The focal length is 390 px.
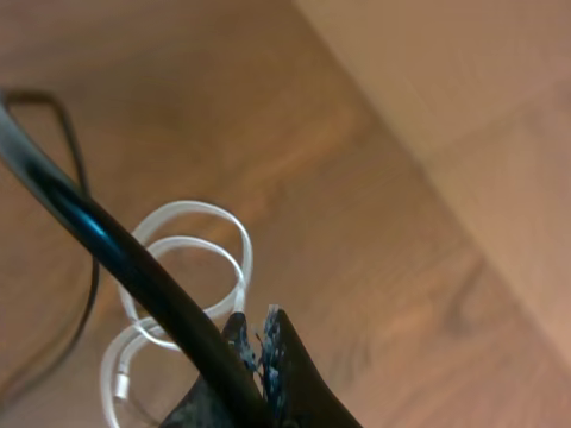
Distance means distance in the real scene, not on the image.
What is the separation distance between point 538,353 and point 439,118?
0.271 meters

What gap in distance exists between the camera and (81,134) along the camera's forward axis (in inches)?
13.48

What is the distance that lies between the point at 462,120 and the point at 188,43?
0.943ft

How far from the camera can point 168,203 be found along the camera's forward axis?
352 mm

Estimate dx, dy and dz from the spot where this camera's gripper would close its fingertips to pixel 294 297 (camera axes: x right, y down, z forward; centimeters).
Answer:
(1.6, 4.4, 27.1)

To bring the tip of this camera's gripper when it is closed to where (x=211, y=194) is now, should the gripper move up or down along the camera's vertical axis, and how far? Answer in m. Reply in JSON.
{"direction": "up", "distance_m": 0.053}

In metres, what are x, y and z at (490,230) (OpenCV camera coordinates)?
(0.214, 0.017, 0.426)

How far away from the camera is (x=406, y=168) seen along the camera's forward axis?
0.441 meters

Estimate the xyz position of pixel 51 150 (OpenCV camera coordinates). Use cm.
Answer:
(-21.3, -5.8, 33.1)

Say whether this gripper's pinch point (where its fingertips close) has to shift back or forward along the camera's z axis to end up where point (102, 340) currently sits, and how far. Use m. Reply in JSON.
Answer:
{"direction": "forward", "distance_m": 0.213}

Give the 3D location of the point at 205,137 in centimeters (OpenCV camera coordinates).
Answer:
(-8.1, -7.7, 38.1)

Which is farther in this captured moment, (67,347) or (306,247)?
(306,247)

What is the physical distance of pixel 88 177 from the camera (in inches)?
13.20

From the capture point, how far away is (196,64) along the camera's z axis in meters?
0.398

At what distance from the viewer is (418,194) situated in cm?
43.7

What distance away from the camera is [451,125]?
39.6cm

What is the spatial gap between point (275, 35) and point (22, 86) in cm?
26.9

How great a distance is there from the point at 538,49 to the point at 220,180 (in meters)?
0.277

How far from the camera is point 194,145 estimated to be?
375 millimetres

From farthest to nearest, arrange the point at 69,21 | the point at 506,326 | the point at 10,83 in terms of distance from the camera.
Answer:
the point at 506,326 > the point at 69,21 > the point at 10,83

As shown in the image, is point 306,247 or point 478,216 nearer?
point 306,247

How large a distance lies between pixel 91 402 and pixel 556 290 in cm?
45.0

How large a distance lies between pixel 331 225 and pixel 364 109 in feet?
0.474

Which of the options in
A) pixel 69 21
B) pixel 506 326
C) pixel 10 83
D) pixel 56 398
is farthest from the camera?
pixel 506 326

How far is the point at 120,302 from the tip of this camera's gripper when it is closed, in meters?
0.264

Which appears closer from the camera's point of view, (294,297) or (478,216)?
(294,297)

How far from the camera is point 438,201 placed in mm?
441
